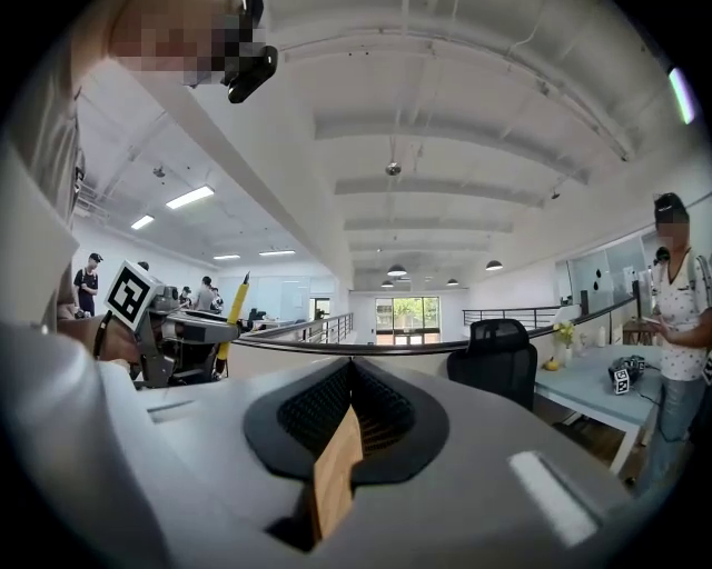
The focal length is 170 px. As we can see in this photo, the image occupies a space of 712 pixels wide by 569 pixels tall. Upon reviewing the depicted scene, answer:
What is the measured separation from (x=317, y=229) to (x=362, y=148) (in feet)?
5.230

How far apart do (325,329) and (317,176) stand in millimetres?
2943

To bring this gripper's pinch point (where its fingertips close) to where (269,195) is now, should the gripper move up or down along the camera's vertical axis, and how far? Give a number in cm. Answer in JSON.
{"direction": "up", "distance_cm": 79.4}

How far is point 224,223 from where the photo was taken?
441.8cm

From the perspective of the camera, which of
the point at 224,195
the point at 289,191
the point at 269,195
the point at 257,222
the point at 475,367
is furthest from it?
the point at 257,222

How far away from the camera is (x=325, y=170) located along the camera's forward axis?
290.9 centimetres

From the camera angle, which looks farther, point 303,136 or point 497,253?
point 497,253

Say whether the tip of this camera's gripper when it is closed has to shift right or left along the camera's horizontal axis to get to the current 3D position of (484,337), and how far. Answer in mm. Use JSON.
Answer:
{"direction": "right", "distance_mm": 644}

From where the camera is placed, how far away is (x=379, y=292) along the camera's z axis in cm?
675.5

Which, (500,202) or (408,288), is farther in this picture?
(408,288)

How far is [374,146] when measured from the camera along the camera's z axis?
7.741 ft

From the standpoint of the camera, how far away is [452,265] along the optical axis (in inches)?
262.34

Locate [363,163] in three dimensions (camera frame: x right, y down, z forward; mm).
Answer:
(147, -2160, 2771)

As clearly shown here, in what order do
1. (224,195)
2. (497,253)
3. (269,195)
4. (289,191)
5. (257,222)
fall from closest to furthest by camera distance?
(269,195)
(289,191)
(224,195)
(257,222)
(497,253)

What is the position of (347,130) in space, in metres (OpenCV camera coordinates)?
(-0.107, -2.081, 1.889)

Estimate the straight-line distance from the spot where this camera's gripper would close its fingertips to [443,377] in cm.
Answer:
94.3

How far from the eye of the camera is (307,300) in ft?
18.777

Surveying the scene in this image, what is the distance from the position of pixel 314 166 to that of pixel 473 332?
2.817m

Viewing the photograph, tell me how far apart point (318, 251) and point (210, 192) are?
1.982 m

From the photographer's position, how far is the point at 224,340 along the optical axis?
18.1cm

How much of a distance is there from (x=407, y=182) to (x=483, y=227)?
324.7 centimetres

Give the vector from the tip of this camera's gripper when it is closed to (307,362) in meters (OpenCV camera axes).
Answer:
(-0.254, 0.402, 0.743)

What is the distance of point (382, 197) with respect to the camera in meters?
3.716

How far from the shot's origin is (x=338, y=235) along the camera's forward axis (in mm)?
4491

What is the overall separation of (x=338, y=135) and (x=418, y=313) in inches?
256.39

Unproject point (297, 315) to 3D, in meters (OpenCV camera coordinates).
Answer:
(-2.014, 1.230, 5.638)

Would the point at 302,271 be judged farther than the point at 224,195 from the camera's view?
Yes
